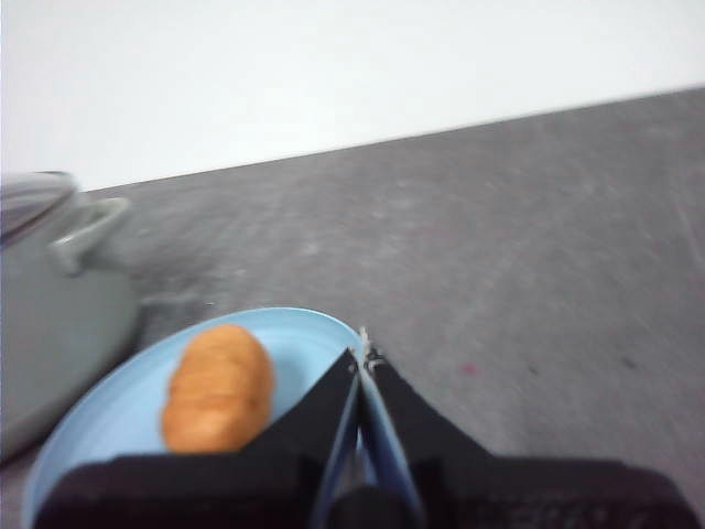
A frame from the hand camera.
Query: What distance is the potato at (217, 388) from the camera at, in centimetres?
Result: 26.3 centimetres, roughly.
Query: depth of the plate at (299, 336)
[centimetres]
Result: The camera is 36.1 centimetres from the plate at (299, 336).
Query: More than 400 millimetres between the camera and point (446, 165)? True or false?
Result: true
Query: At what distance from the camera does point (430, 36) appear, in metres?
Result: Roughly 0.691 metres.
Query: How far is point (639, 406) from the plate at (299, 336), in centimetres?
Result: My estimate is 21.6 centimetres.
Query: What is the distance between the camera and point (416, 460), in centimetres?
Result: Looks like 7.6 centimetres.
